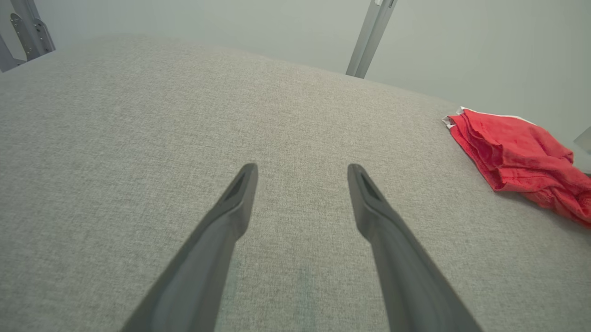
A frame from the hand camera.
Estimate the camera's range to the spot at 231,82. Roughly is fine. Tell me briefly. Maybe 12 inches.
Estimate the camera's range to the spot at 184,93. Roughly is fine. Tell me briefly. Maybe 10 inches.
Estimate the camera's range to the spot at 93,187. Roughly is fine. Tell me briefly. Maybe 6 inches.
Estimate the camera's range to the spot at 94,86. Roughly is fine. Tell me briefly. Maybe 9 inches.
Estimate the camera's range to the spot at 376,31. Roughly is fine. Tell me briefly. Maybe 26 inches.
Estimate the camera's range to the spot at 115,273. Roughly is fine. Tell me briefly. Maybe 5 inches.
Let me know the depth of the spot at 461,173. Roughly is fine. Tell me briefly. I'd estimate 10 inches.
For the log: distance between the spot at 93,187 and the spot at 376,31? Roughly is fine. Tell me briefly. That's roughly 29 inches.
